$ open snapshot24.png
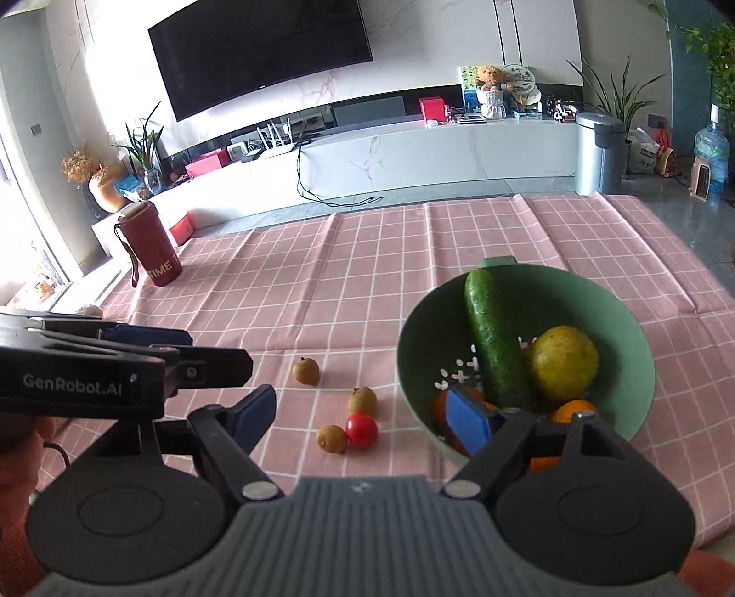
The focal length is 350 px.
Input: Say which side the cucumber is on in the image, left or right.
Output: Right.
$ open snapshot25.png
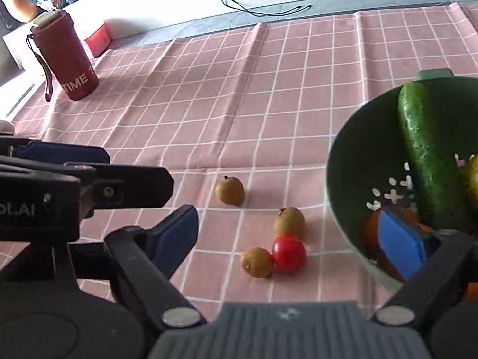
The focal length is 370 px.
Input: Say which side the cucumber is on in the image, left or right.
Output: Right.
